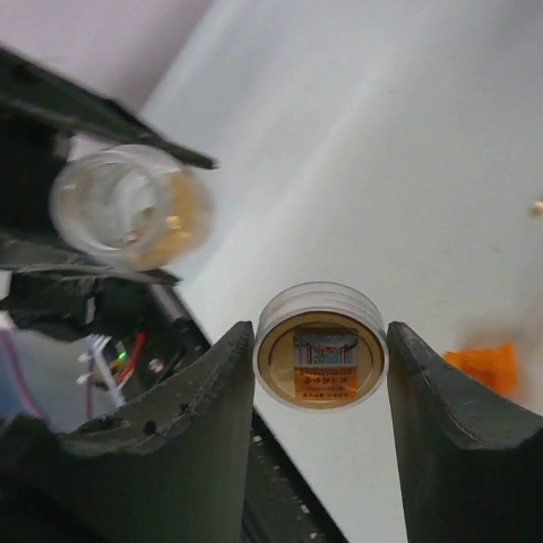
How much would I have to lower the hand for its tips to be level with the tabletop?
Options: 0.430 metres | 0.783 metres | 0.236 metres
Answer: 0.236 metres
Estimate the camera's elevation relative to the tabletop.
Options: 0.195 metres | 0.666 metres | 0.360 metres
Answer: 0.360 metres
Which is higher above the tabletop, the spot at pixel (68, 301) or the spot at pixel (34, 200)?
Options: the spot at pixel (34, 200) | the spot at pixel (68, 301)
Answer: the spot at pixel (34, 200)
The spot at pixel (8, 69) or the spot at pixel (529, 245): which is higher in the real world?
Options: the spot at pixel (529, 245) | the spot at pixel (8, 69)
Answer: the spot at pixel (8, 69)
